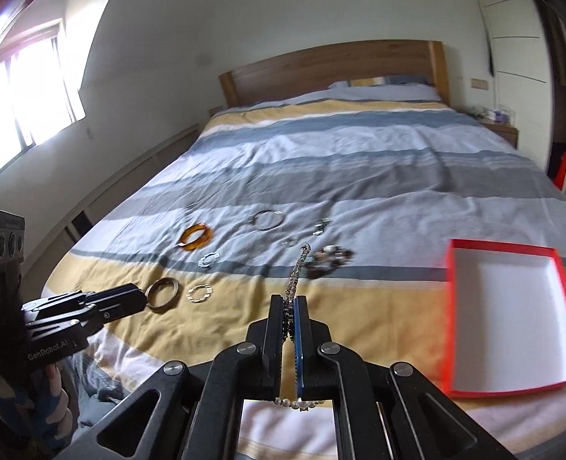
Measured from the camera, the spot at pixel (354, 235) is 0.377 m away.
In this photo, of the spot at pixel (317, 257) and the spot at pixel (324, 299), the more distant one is the spot at pixel (317, 257).
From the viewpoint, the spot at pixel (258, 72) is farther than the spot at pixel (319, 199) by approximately 1.159 m.
